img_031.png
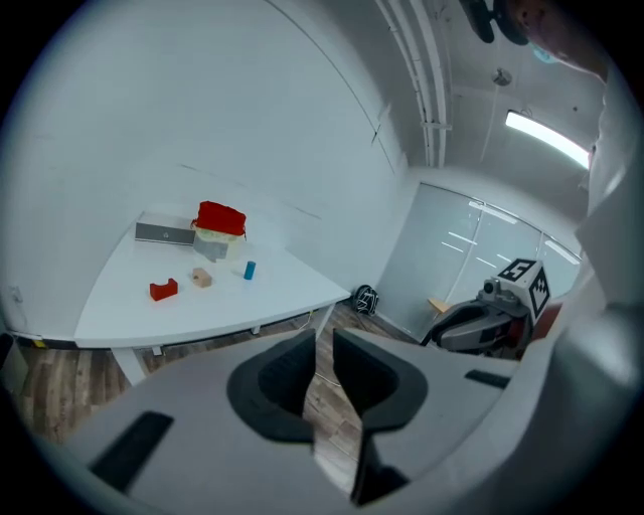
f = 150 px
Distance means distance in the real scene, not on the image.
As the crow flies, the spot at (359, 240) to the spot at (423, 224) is 115.2 cm.
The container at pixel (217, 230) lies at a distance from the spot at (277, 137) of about 61.8 cm.
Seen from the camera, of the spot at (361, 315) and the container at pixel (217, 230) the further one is the spot at (361, 315).
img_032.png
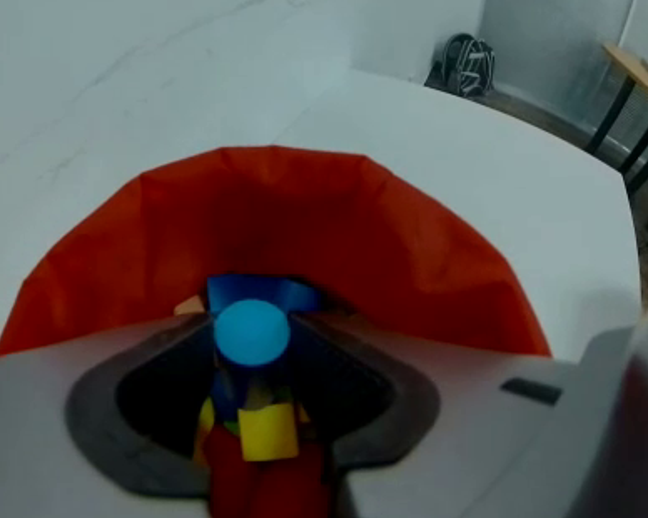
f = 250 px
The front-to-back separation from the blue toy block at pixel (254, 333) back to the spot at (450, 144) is 24.6 cm.
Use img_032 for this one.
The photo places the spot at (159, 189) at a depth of 8.6 cm.
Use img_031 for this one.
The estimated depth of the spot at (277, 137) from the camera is 68.1 cm.
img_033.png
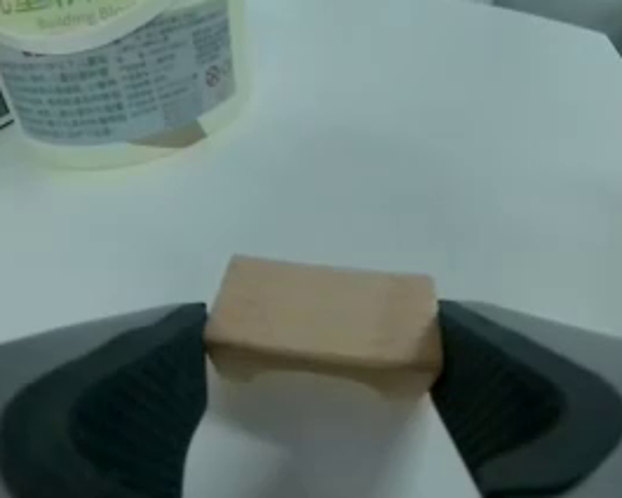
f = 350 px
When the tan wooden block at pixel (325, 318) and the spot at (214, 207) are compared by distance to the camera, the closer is the tan wooden block at pixel (325, 318).
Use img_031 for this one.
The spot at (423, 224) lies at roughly 210.0 cm from the camera.
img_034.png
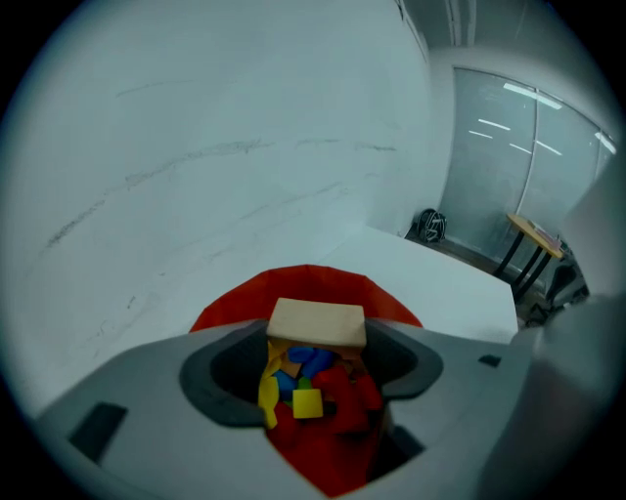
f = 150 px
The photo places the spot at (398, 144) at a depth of 48.3 cm.
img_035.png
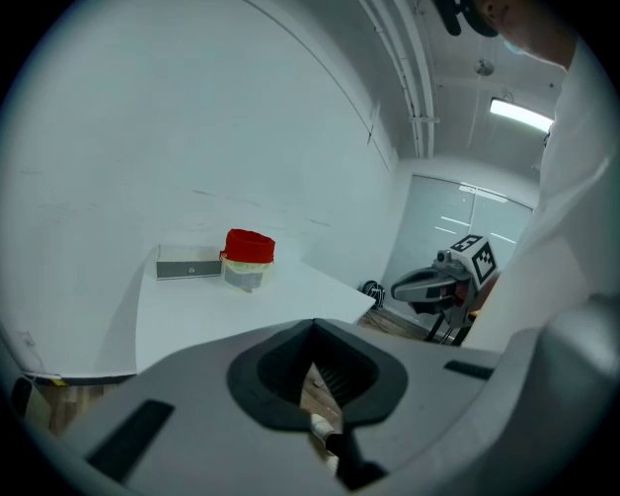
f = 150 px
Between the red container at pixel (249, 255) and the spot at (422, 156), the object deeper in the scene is the spot at (422, 156).
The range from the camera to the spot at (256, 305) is 43.5 cm.
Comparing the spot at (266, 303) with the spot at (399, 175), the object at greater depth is the spot at (399, 175).
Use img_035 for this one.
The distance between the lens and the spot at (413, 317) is 202.6 cm.
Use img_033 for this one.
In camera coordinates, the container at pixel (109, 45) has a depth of 12.6 cm.
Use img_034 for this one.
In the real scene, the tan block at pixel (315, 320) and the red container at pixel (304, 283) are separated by 5.3 cm, point to point.
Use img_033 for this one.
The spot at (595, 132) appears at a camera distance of 20.8 cm.
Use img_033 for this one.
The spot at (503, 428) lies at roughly 6.6 cm from the camera.
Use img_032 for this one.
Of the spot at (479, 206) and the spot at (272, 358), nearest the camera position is the spot at (272, 358).
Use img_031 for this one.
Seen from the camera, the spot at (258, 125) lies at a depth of 58.1 cm.
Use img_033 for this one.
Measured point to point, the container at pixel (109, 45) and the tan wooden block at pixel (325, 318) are 14.3 cm apart.
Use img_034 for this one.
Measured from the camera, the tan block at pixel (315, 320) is 8.8 cm away.
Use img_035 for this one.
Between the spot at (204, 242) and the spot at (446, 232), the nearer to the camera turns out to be the spot at (204, 242).
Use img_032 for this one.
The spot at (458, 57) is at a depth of 142.9 cm.
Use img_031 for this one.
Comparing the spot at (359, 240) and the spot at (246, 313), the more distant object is the spot at (359, 240).
